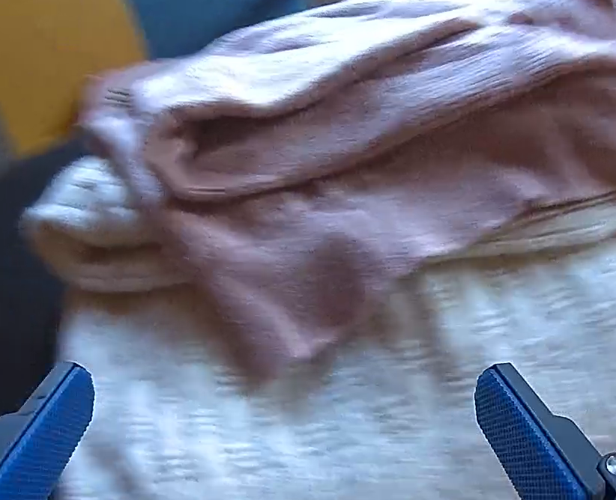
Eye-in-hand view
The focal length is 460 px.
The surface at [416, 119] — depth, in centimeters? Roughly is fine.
About 24 cm from the camera.

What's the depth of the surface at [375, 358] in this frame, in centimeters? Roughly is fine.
It's about 23 cm away.

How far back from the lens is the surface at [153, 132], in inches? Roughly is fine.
Looks like 10 in.

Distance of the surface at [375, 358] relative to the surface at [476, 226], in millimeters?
Around 92 mm, point to point.

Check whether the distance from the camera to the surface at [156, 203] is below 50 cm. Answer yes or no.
Yes

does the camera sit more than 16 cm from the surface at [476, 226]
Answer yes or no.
Yes

